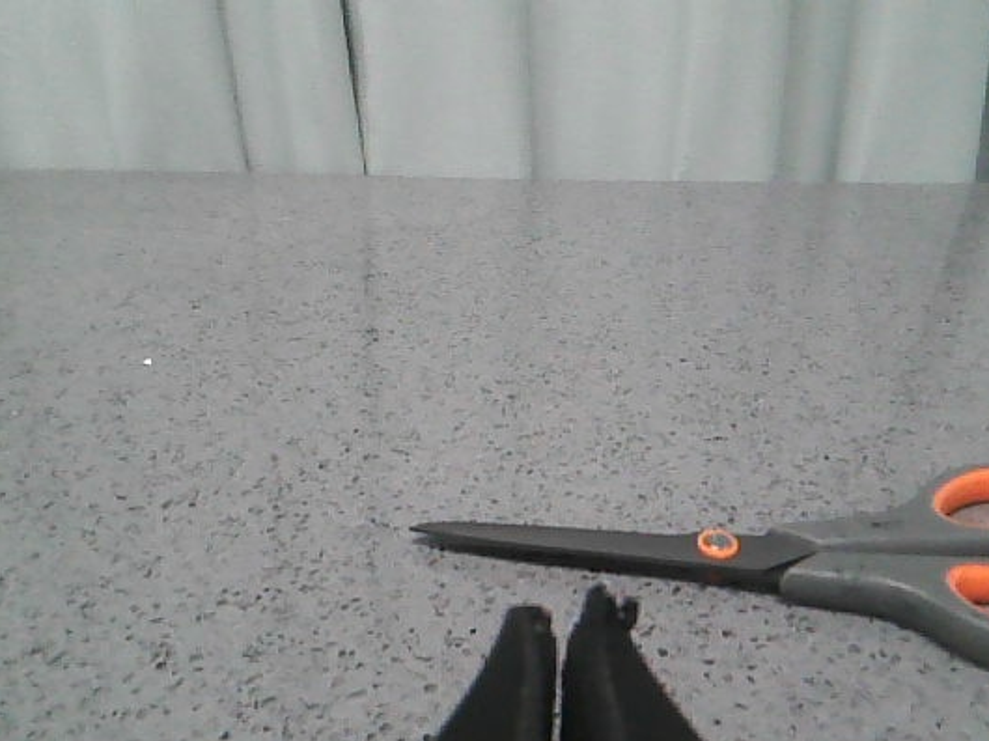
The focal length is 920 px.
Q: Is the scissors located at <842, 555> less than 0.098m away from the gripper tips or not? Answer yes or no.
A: No
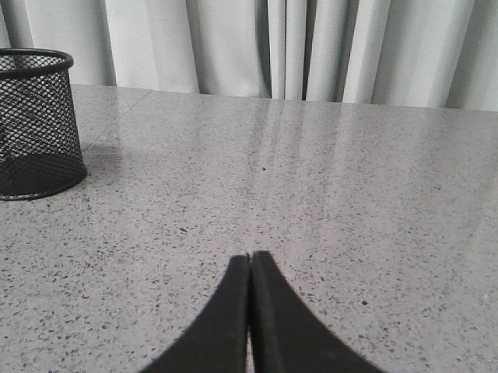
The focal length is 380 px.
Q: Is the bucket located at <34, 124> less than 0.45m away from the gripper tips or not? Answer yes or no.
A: Yes
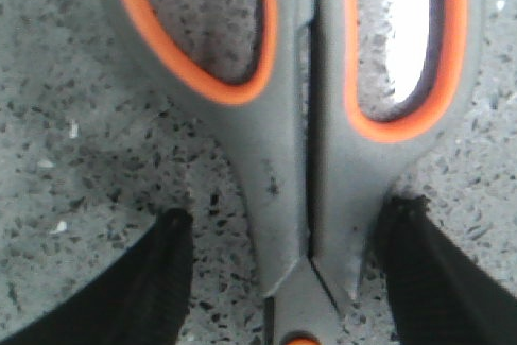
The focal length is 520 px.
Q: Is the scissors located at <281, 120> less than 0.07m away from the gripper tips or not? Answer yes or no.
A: Yes
